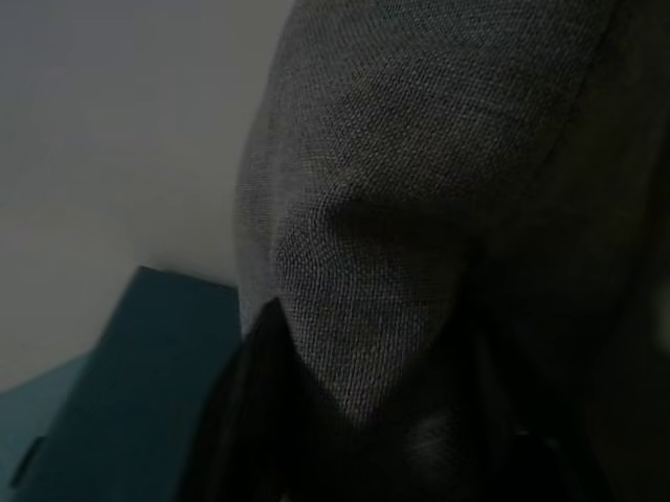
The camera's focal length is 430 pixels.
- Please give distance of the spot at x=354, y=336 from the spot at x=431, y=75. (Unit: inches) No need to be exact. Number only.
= 2
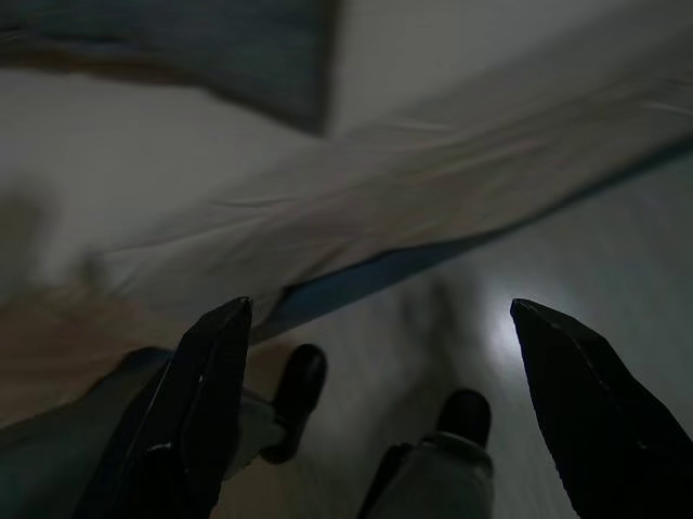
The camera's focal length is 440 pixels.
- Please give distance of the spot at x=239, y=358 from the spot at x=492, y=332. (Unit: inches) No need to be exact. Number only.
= 23
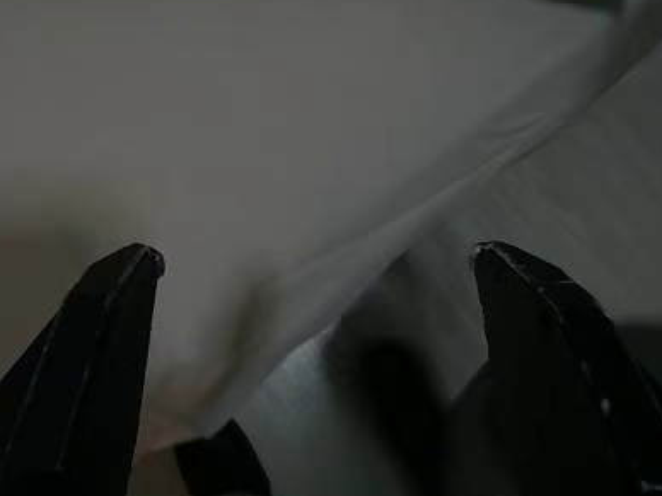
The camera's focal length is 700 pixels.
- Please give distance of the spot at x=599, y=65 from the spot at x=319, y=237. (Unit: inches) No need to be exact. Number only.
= 5
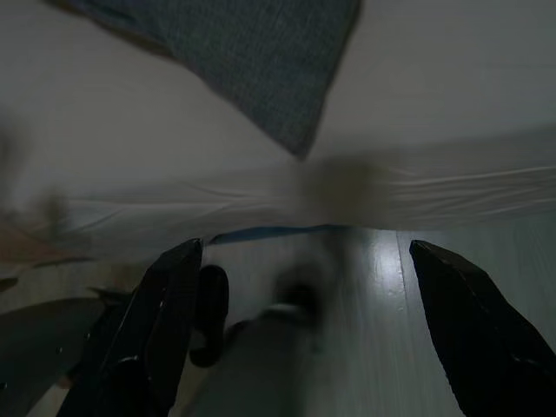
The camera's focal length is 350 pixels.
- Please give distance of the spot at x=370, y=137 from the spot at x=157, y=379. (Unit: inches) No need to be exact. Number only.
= 6
